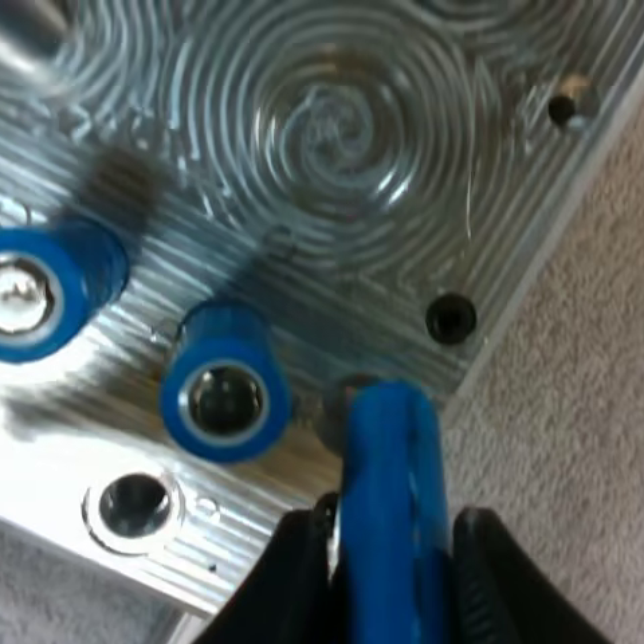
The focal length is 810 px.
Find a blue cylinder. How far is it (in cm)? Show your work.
Pixel: (23, 289)
Opposite edges: (26, 229), (49, 354)
Size in the image = √((49 − 26)² + (354 − 229)²) = 127 px
Real size ≈ 1.7 cm
Distance from the camera = focal length × real size ÷ size in the image = 810 × 1.7 ÷ 127 = 10.8 cm
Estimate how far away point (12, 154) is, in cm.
14.5
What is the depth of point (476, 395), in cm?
22.9
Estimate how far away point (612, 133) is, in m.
0.16
